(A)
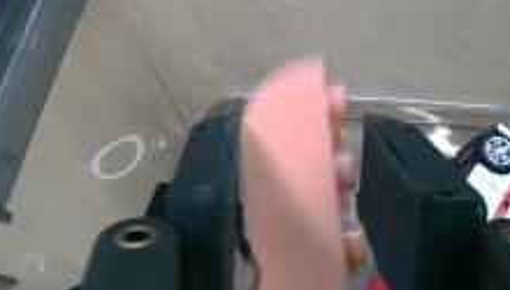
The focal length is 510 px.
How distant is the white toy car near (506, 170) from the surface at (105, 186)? 15.3 centimetres
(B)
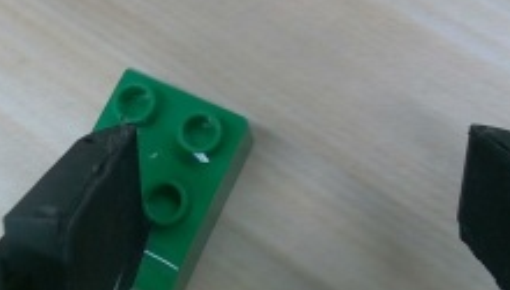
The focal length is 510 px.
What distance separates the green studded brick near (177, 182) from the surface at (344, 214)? 4.2 centimetres
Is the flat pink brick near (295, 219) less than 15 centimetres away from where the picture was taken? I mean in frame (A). Yes
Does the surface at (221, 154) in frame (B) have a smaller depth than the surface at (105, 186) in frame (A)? Yes
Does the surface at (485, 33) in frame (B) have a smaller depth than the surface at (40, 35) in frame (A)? Yes
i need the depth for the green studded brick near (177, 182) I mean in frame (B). 11.3 centimetres
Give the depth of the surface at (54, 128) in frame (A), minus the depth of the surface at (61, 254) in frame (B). 9.9 centimetres
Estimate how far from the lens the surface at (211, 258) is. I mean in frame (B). 12.5 centimetres
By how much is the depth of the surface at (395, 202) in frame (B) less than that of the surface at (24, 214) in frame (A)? 2.3 centimetres
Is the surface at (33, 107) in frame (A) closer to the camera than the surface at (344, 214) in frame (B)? No
